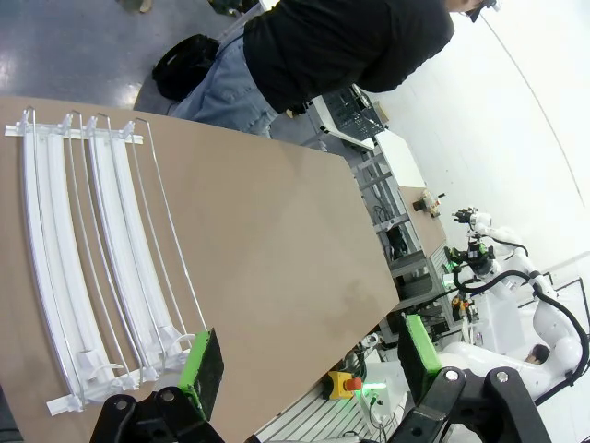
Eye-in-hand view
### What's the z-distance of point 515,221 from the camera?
Its depth is about 3.864 metres.

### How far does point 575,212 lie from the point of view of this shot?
It's about 3.327 metres away.

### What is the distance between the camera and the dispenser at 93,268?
0.383 metres or so.

